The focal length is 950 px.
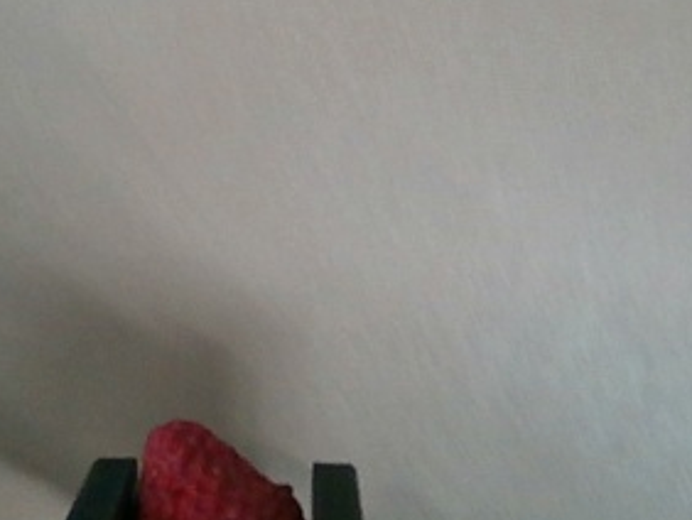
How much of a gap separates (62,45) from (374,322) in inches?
2.99

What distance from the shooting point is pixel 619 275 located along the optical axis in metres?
0.186

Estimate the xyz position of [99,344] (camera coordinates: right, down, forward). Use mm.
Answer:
(-45, 15, 173)

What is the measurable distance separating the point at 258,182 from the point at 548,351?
0.064m

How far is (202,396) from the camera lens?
0.581 feet

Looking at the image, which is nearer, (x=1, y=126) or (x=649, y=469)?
(x=1, y=126)

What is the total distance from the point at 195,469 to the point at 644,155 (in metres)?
0.101

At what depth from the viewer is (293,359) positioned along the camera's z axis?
0.179m

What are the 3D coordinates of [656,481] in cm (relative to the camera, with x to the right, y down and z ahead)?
(6.0, 4.3, 19.4)

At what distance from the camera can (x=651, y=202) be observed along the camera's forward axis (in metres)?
0.184

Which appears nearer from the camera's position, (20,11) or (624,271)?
(20,11)

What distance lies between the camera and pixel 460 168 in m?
0.178

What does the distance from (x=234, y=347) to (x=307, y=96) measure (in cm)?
4.8

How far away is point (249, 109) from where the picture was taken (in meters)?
0.170

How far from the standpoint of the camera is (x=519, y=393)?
0.186 metres

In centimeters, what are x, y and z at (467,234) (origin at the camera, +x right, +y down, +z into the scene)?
(2.2, -0.5, 18.0)

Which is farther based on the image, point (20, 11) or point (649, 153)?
point (649, 153)

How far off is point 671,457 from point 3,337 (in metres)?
0.130

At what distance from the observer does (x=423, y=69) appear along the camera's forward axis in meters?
0.174

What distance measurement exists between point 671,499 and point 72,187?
130mm

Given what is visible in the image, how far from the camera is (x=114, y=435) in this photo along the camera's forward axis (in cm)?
17.6
